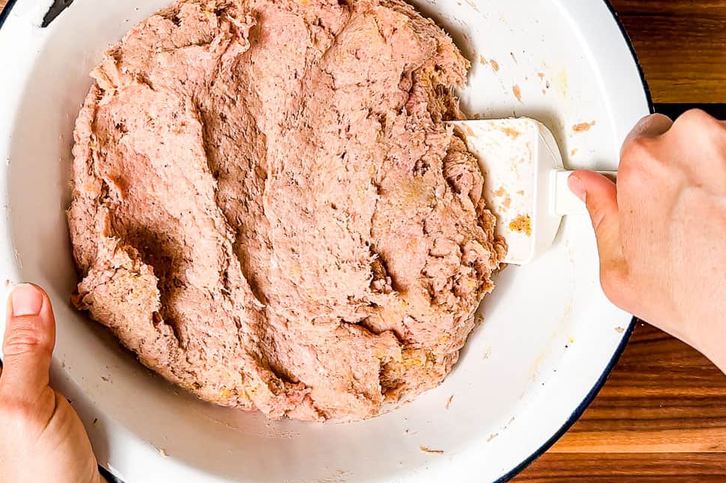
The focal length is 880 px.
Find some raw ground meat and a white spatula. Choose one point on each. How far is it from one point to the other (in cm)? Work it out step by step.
Raw ground meat: pixel (281, 195), depth ≈ 43.0 cm
White spatula: pixel (522, 181), depth ≈ 42.4 cm
Gap in the image plane ≈ 11.7 cm
Depth gap = 43.0 - 42.4 = 0.6 cm
Straight-line distance = √(gap in the image plane² + depth gap²) = √(11.7² + 0.6²) = 11.7 cm
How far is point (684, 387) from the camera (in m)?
0.480
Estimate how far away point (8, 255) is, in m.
0.386
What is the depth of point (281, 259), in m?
0.430
